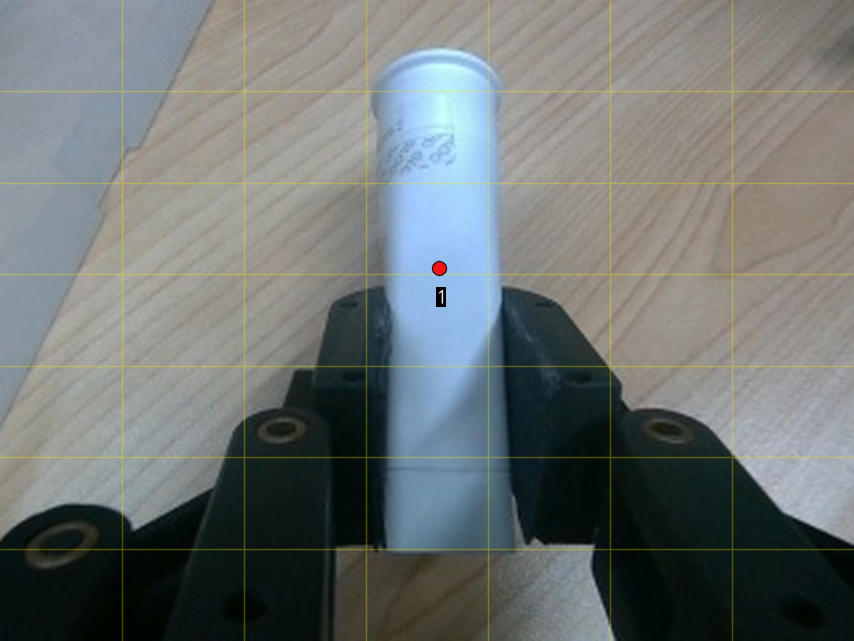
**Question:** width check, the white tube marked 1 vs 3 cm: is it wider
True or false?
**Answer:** False

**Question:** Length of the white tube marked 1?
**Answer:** Roughly 8.1 cm

